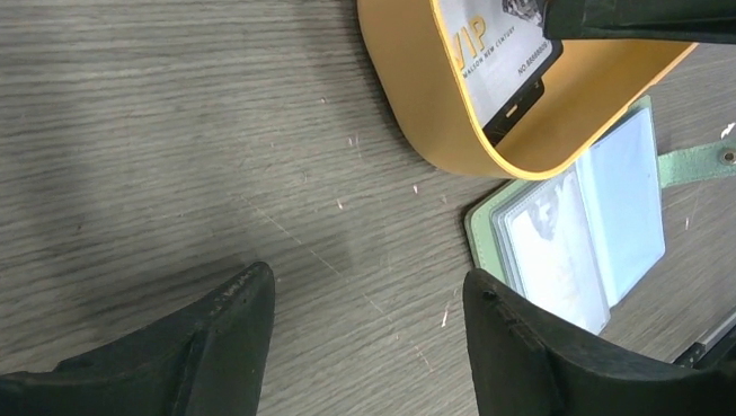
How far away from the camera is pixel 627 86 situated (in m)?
0.201

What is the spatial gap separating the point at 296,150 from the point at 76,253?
6.9 centimetres

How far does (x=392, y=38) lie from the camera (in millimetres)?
149

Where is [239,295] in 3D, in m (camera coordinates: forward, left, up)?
(0.115, 0.030, -0.021)

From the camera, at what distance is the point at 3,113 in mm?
115

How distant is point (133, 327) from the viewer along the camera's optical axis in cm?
13.4

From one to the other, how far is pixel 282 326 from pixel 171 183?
0.190 ft

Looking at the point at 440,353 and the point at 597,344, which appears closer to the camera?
the point at 597,344

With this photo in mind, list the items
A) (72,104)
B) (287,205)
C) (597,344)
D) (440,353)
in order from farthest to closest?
(440,353) → (287,205) → (72,104) → (597,344)

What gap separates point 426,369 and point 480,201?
75 millimetres

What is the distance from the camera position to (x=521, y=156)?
0.618 feet

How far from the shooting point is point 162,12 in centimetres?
13.3

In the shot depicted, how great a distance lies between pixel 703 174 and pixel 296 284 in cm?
26.3

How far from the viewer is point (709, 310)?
0.371m

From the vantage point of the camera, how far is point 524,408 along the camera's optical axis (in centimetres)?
8.5

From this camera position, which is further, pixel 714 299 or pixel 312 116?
pixel 714 299

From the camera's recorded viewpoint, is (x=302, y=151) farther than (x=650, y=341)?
No

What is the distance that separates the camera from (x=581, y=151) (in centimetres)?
17.5

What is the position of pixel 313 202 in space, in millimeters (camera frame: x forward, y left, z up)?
(163, 18, 2)

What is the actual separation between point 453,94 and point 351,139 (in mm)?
43

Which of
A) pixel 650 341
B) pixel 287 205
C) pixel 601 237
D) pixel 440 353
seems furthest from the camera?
pixel 650 341

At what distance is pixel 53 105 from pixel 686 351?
0.420 m

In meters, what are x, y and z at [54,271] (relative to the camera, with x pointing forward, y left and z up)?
(0.122, 0.079, -0.016)
